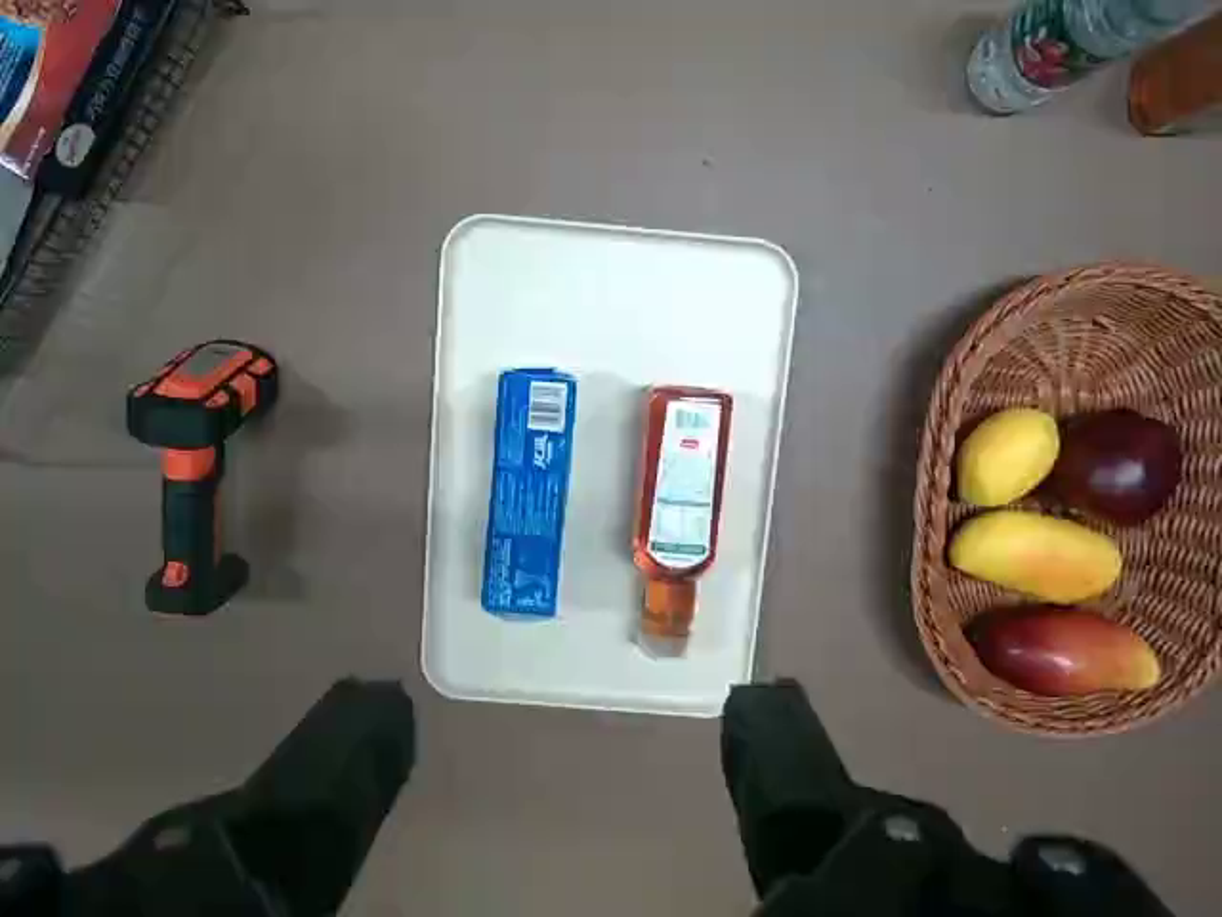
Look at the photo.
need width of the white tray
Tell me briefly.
Roughly 270 millimetres.
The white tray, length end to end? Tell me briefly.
Roughly 384 millimetres at its longest.
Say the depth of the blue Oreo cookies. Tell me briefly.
521 millimetres from the camera.
